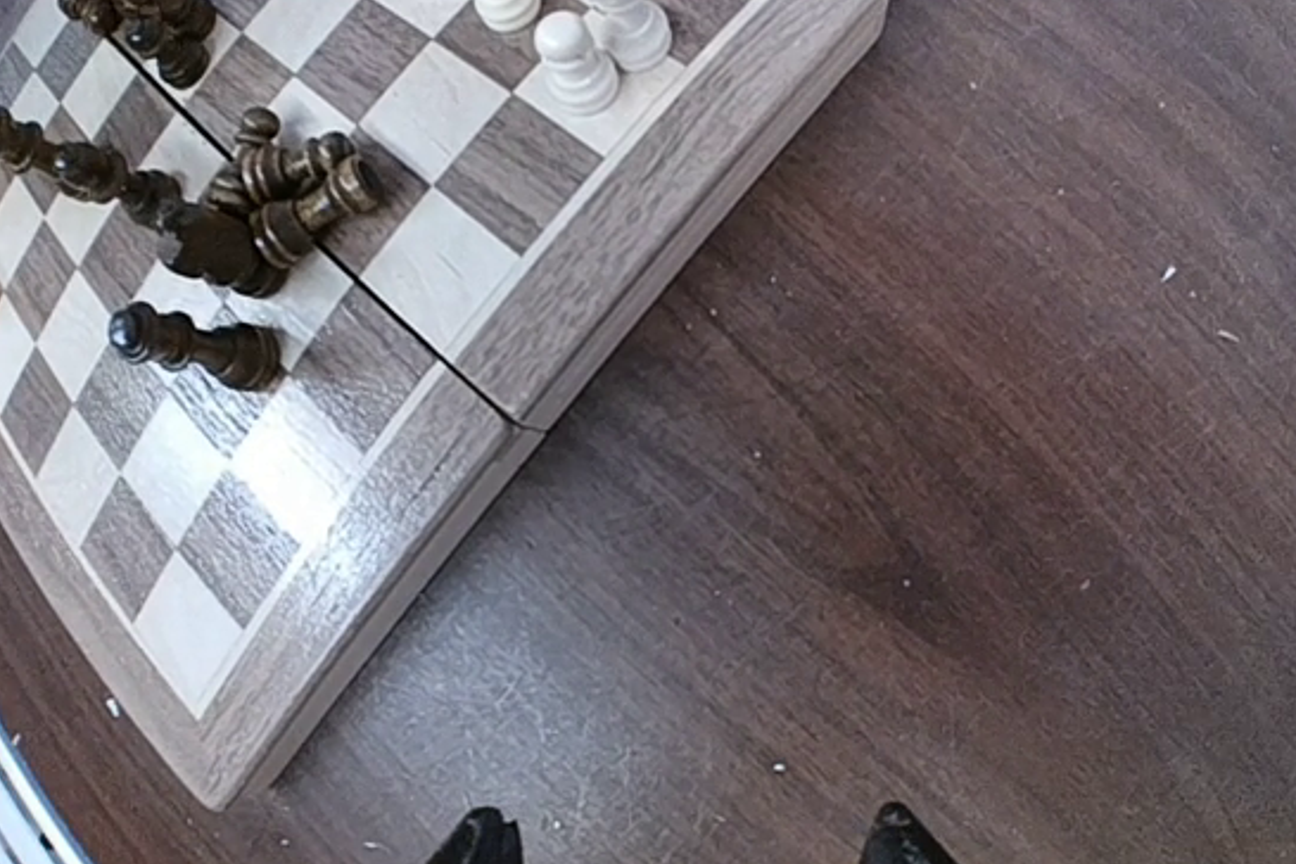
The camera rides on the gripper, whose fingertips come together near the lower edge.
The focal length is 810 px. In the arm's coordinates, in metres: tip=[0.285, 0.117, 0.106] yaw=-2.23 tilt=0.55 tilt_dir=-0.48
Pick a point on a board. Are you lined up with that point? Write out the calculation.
Board: at (226, 544)
Going straight down, the gripper lands at: (732, 689)
Offset right in the picture ≈ -0.125 m
Offset up in the picture ≈ 0.035 m
Picture right, in the arm's axes = (cos(yaw), sin(yaw)) = (cos(-2.23), sin(-2.23)) = (-0.612, -0.790)
Picture up, in the arm's axes = (-sin(yaw), cos(yaw)) = (0.790, -0.612)
Move = offset right × picture right + offset up × picture up = -0.125 × (-0.612, -0.790) + 0.035 × (0.790, -0.612) = (0.104, 0.077) m
Target = tip + move = (0.285, 0.117) + (0.104, 0.077) = (0.389, 0.194) m
Distance to move = √(0.104² + 0.077²) = 0.129 m
Lined up (within 0.02 m)? 0.129 ≥ 0.02, so no
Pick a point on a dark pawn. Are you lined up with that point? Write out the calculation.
Dark pawn: at (238, 354)
Going straight down, the gripper lands at: (732, 689)
Offset right in the picture ≈ -0.110 m
Offset up in the picture ≈ 0.080 m
Picture right, in the arm's axes = (cos(yaw), sin(yaw)) = (cos(-2.23), sin(-2.23)) = (-0.612, -0.790)
Picture up, in the arm's axes = (-sin(yaw), cos(yaw)) = (0.790, -0.612)
Move = offset right × picture right + offset up × picture up = -0.110 × (-0.612, -0.790) + 0.080 × (0.790, -0.612) = (0.131, 0.038) m
Target = tip + move = (0.285, 0.117) + (0.131, 0.038) = (0.416, 0.155) m
Distance to move = √(0.131² + 0.038²) = 0.136 m
Lined up (within 0.02 m)? 0.136 ≥ 0.02, so no
